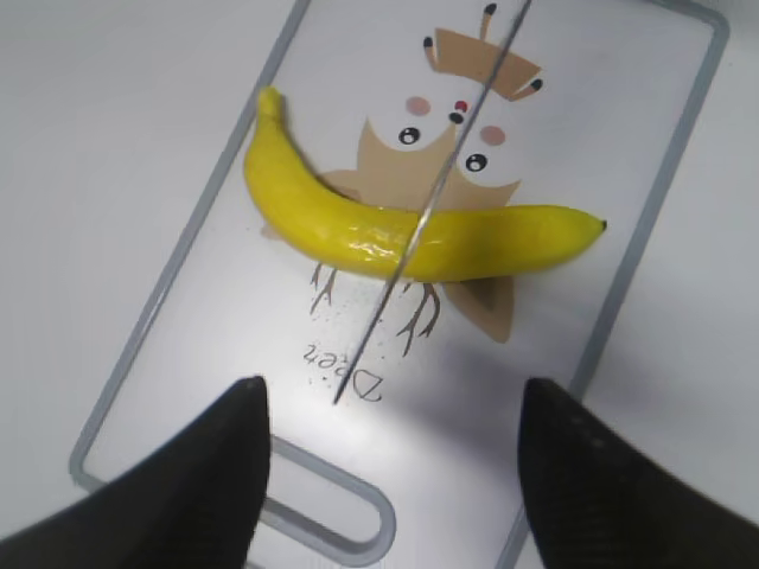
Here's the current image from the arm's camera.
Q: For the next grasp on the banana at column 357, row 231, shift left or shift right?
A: Left
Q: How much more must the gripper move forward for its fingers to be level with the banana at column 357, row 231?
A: Approx. 6.3 inches
